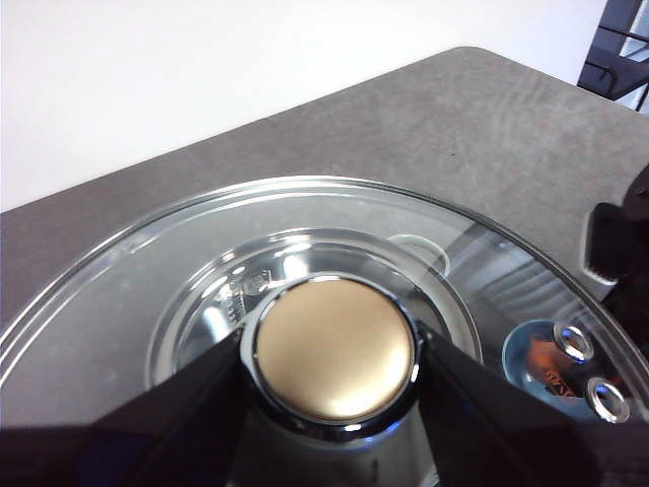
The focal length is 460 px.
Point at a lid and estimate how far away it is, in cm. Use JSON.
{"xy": [199, 271], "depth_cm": 18.2}
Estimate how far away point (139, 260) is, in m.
0.179
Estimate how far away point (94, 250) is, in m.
0.174
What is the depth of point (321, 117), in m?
0.828
